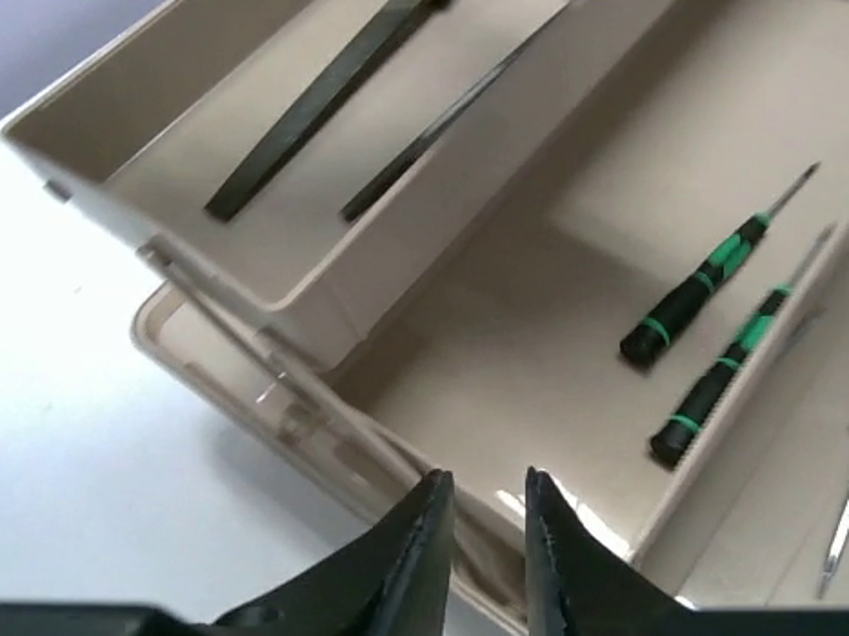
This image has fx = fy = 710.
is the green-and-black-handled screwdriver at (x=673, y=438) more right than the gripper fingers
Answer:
Yes.
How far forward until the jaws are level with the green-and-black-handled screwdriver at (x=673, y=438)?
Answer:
8.8 centimetres.
